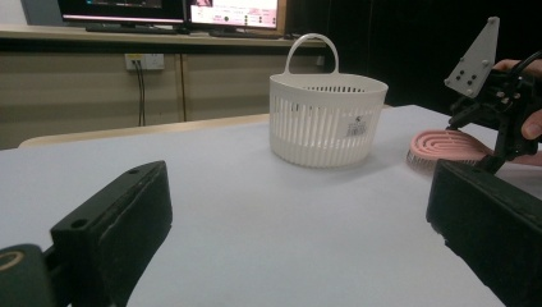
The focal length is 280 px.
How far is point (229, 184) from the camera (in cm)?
31.5
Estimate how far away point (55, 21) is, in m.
1.86
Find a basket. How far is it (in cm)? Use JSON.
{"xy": [326, 105], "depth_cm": 31.8}
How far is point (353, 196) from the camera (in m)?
0.31
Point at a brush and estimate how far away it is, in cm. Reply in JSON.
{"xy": [453, 145], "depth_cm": 37.2}
